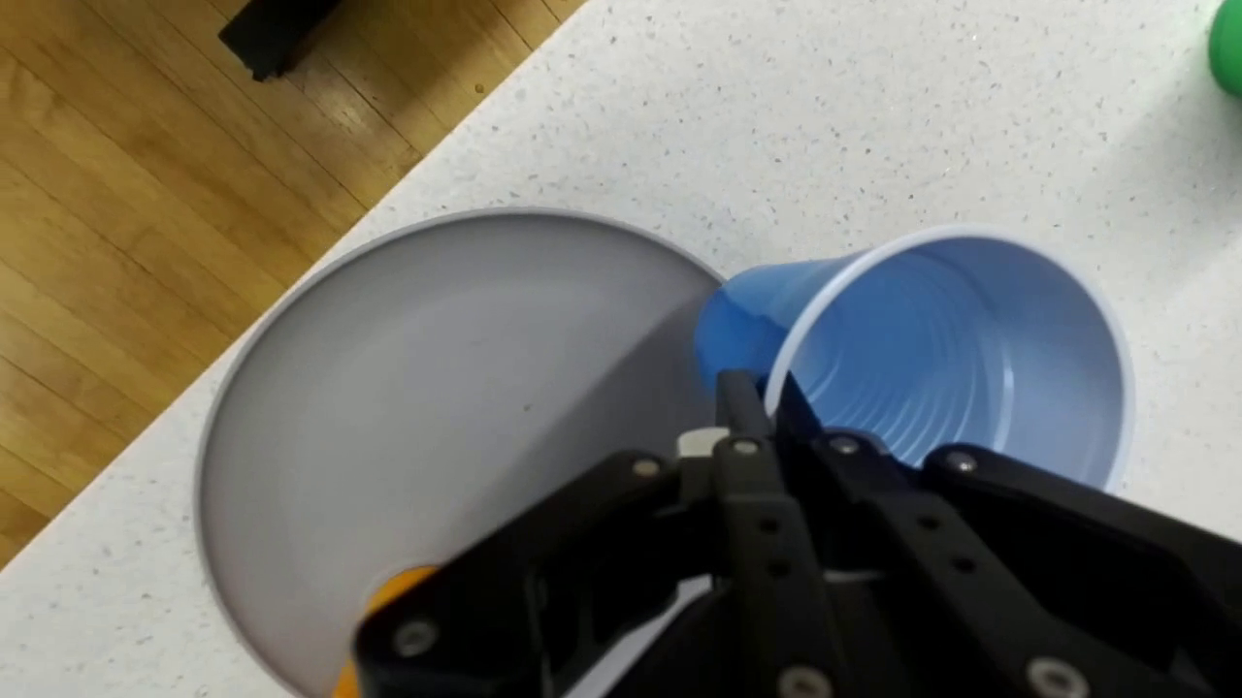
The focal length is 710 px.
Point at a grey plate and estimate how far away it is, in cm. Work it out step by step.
Pixel: (472, 360)
Endpoints: (206, 565), (665, 245)
Size in pixels = √((665 − 206)² + (565 − 245)²) = 560 px
Physical size ≈ 23.0 cm
Distance from the camera = focal length × physical size / size in pixels = 710 × 23.0 / 560 = 29.2 cm
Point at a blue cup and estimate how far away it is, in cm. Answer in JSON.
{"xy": [946, 342], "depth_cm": 21.1}
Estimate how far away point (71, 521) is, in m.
0.288
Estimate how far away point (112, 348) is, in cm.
106.6
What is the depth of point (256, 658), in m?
0.303
